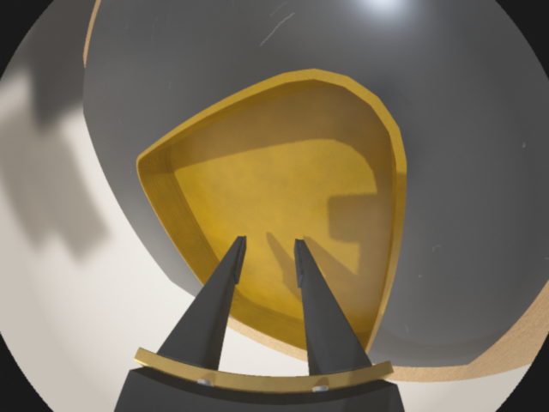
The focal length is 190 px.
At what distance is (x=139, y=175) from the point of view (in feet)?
0.518

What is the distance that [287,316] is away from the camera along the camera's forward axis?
0.248 metres

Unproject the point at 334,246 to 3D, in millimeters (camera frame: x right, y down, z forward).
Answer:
(45, 30, 133)

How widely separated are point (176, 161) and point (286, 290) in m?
0.193

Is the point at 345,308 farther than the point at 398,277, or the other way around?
the point at 345,308

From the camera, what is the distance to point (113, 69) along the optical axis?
169 millimetres

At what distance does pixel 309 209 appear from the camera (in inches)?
5.02

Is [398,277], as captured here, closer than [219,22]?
No

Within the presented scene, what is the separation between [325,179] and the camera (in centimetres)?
11.0

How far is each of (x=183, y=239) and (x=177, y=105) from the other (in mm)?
154

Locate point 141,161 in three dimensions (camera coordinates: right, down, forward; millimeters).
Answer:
(-130, -43, 147)

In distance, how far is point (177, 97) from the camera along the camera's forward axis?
137 mm

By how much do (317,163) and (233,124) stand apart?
0.065 m

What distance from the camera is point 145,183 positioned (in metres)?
0.168

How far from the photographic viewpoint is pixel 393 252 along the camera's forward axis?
63 mm

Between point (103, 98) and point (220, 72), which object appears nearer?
point (220, 72)

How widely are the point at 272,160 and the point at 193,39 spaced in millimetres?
121

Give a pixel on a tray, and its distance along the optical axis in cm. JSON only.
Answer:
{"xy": [286, 195], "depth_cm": 13.2}
